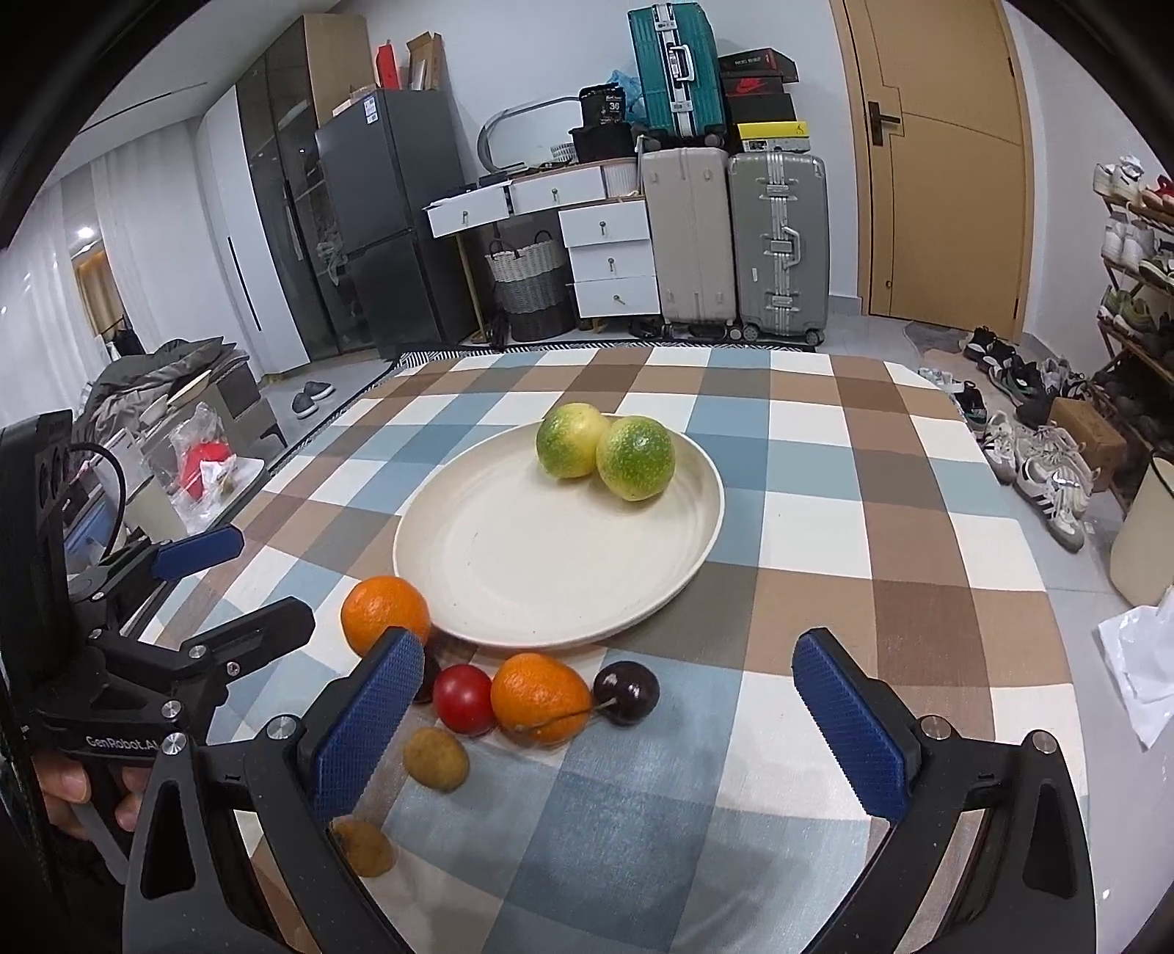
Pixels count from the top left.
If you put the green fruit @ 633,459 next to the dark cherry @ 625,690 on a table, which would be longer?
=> green fruit
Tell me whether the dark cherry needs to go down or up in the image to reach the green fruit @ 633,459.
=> up
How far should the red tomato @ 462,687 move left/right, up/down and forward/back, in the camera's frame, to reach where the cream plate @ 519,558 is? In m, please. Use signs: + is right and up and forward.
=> (0.010, 0.052, 0.106)
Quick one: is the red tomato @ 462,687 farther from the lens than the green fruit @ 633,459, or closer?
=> closer
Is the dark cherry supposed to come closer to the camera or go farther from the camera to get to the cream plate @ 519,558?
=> farther
